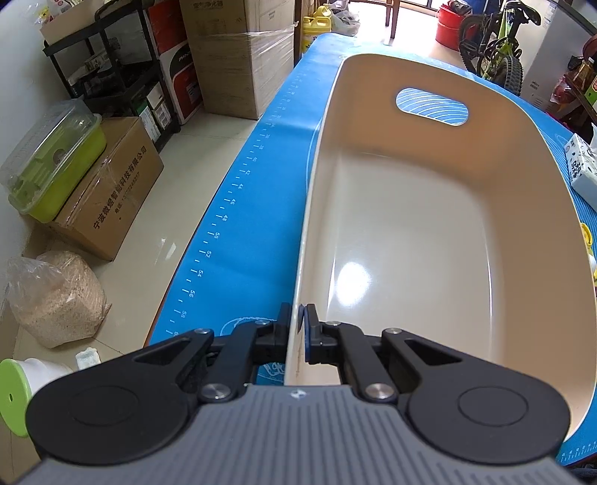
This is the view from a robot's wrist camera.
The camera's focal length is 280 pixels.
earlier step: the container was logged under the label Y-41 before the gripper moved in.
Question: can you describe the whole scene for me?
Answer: a dark gripper is over a table covered by a blue mat with white markings, where a large, empty-looking beige container sits. on the tiled floor to the left there are cartons, a bag of something pale and a black rack. a bike and other household stuff are in the background.

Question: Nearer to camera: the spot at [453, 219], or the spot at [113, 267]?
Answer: spot at [453, 219]

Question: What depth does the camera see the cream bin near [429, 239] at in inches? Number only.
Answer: 9.6

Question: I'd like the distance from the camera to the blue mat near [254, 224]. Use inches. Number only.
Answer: 9.9

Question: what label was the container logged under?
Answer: Y-41

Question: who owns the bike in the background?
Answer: can't tell from the photo

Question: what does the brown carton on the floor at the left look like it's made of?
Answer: cardboard

